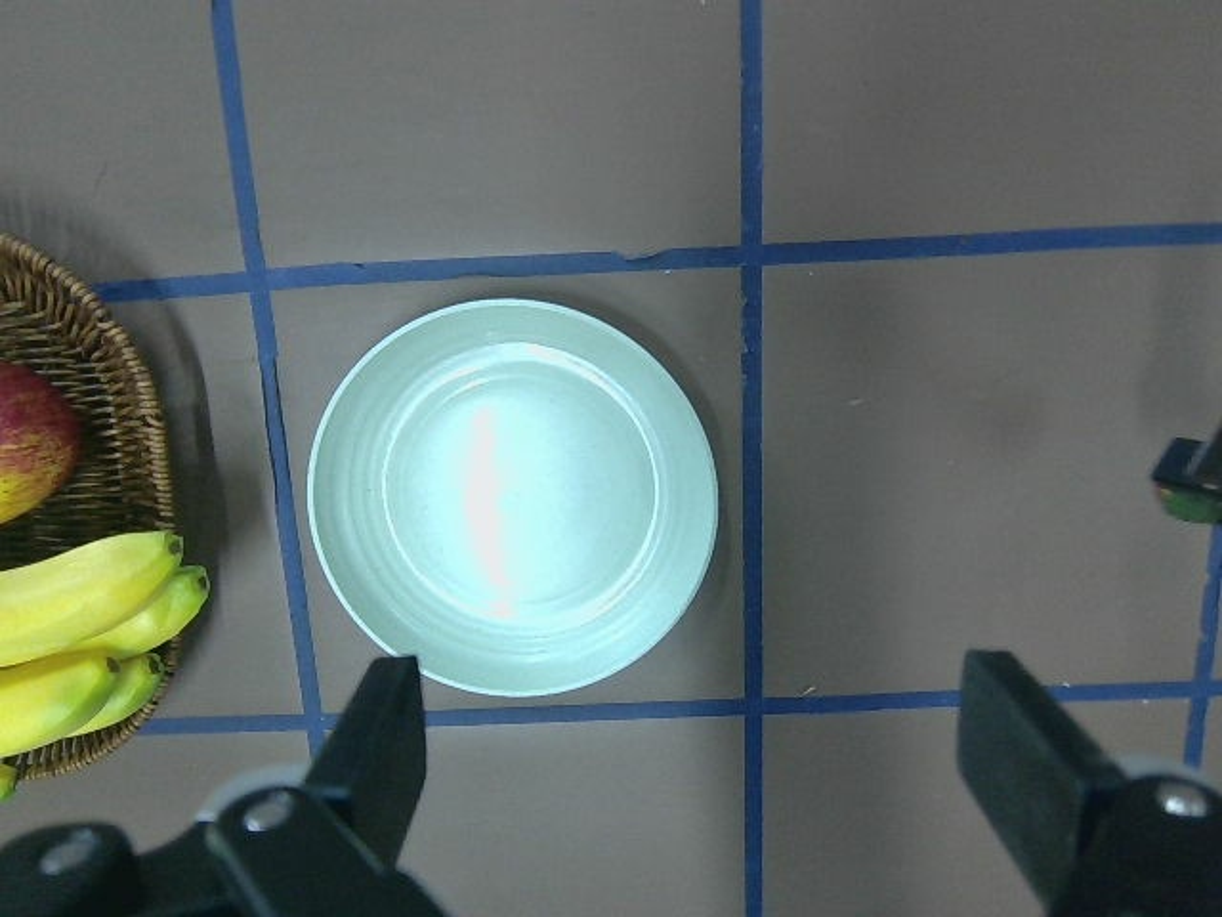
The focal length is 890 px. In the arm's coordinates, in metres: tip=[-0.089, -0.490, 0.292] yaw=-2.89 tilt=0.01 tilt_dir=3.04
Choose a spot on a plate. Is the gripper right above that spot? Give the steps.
Plate: pixel (510, 486)
Going straight down, the gripper lands at: (658, 417)
Gap right in the image ≈ -0.074 m
Gap up in the image ≈ -0.035 m
Image right, in the arm's axes = (cos(yaw), sin(yaw)) = (cos(-2.89), sin(-2.89)) = (-0.969, -0.249)
Image up, in the arm's axes = (-sin(yaw), cos(yaw)) = (0.249, -0.969)
Move = gap right × image right + gap up × image up = -0.074 × (-0.969, -0.249) + (-0.035) × (0.249, -0.969) = (0.063, 0.052) m
New position = tip + move = (-0.089, -0.490) + (0.063, 0.052) = (-0.026, -0.438) m
Distance to move = √(0.063² + 0.052²) = 0.082 m
Lined up (within 0.02 m)? 0.082 ≥ 0.02, so no
